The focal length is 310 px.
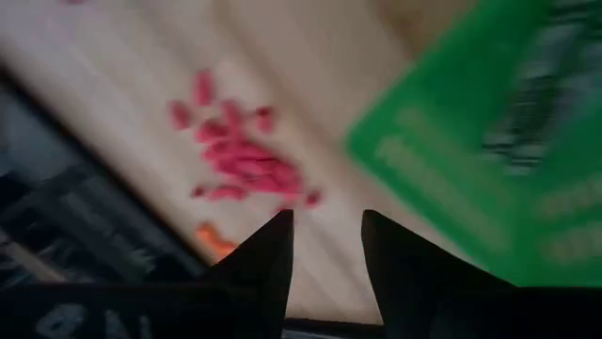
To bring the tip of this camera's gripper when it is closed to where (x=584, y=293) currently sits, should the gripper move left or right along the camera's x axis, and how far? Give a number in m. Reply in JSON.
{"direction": "right", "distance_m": 0.023}

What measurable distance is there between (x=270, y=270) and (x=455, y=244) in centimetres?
10.5

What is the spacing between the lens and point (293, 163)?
0.235 m

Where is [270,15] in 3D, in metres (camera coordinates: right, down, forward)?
(-0.018, -0.088, 0.170)

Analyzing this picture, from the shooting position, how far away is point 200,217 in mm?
363

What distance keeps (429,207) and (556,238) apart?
0.062 metres

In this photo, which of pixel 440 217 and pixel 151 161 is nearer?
pixel 440 217

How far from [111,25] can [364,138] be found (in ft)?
0.734

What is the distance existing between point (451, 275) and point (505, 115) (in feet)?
0.379

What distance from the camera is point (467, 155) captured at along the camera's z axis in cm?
15.9

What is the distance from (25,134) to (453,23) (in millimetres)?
514

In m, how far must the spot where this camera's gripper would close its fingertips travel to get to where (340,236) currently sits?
0.162

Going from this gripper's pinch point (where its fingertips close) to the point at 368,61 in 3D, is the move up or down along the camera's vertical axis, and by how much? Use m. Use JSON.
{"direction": "up", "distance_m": 0.078}

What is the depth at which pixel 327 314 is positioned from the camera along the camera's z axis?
375mm

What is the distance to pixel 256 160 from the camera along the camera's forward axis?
238 millimetres

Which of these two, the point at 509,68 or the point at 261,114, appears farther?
the point at 261,114

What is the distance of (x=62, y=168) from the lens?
41.9cm

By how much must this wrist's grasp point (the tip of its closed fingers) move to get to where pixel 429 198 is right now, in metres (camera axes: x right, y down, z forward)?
(0.047, -0.007, 0.028)

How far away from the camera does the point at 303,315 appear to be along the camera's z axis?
0.411 metres

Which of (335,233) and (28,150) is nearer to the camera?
(335,233)

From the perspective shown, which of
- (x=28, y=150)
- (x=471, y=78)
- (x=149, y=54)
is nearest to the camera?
(x=471, y=78)

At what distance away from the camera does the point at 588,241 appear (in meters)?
0.127

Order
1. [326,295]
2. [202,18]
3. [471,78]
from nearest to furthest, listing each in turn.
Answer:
1. [471,78]
2. [202,18]
3. [326,295]

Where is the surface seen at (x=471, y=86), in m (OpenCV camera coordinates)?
(0.080, -0.041, 0.143)

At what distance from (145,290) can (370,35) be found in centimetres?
15.3

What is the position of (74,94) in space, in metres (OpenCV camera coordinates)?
(-0.243, -0.082, 0.321)

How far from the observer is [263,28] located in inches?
6.95
